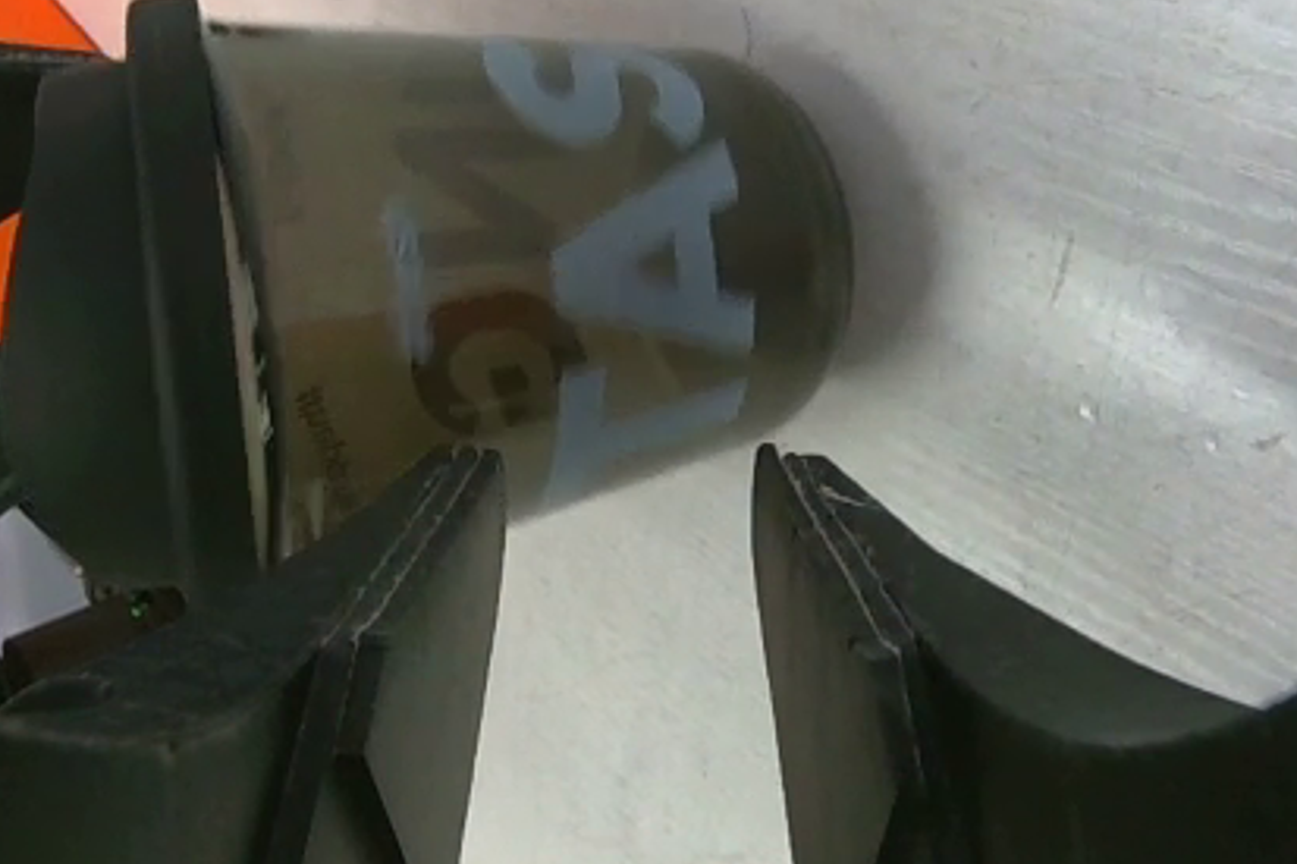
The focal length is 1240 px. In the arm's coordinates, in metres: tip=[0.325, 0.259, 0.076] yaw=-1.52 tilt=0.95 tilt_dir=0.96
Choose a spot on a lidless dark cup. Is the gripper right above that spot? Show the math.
Lidless dark cup: pixel (318, 259)
Going straight down, the gripper lands at: (944, 291)
Error right in the picture ≈ -0.017 m
Error up in the picture ≈ 0.024 m
Picture right, in the arm's axes = (cos(yaw), sin(yaw)) = (cos(-1.52), sin(-1.52)) = (0.051, -0.999)
Picture up, in the arm's axes = (-sin(yaw), cos(yaw)) = (0.999, 0.051)
Move = error right * picture right + error up * picture up = -0.017 * (0.051, -0.999) + 0.024 * (0.999, 0.051) = (0.023, 0.018) m
Goal = tip + move = (0.325, 0.259) + (0.023, 0.018) = (0.348, 0.277) m
Distance to move = sqrt(0.023^2 + 0.018^2) = 0.029 m
Lined up (within 0.02 m)? 0.029 >= 0.02, so no
